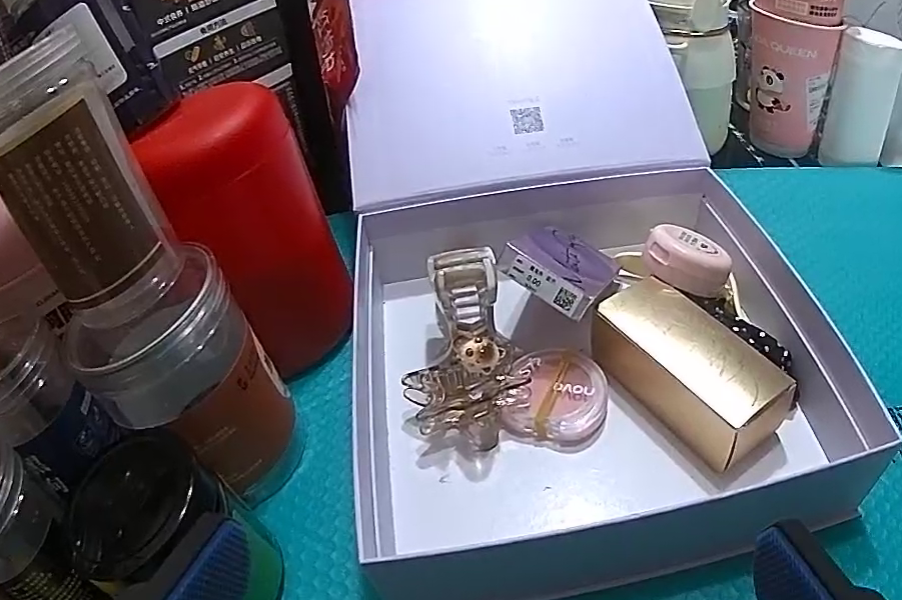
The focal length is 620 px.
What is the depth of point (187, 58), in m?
0.309
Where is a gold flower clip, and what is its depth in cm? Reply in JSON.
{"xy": [463, 400], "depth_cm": 28.8}
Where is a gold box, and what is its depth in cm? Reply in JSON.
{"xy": [688, 375], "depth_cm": 26.8}
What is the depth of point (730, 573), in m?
0.239
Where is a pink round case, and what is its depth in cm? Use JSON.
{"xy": [688, 254], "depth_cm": 30.4}
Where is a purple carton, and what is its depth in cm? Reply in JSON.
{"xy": [558, 264], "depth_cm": 30.3}
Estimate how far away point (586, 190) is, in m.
0.363
